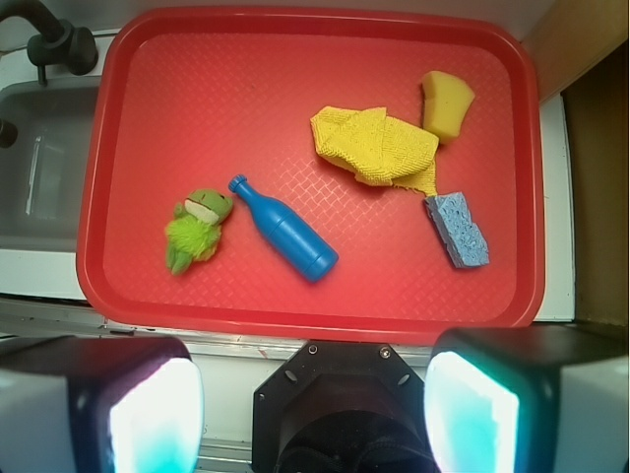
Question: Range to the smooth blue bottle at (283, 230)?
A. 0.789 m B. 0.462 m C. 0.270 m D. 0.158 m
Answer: C. 0.270 m

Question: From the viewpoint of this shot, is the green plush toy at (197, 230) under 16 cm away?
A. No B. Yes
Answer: A. No

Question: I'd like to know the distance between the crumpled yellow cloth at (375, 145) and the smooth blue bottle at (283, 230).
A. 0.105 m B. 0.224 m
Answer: A. 0.105 m

